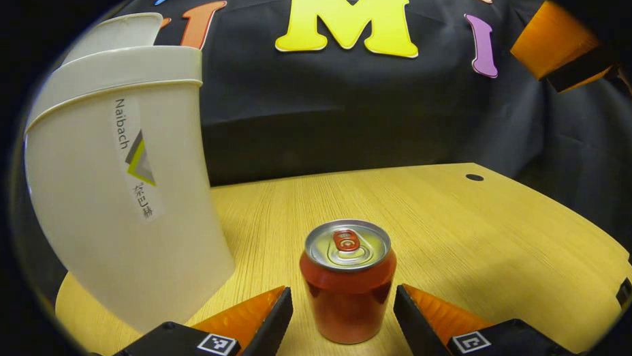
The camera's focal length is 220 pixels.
The camera's distance to the surface at (366, 115) comes out to 19.3 in.
The estimated depth of the surface at (443, 62) from the camera is 17.3 in.
From the viewpoint of this photo, the surface at (341, 106) is 18.5 in away.
Between the surface at (306, 146) and the surface at (406, 221), the more distant from the lens is the surface at (306, 146).
The nearer to the camera, of the surface at (313, 252) and the surface at (229, 282), is the surface at (313, 252).
Taking depth into account, the surface at (313, 252) and the surface at (366, 115) are 17.6 in apart.
As the crow flies, the surface at (406, 221) to the surface at (443, 62) is 19.6 in.
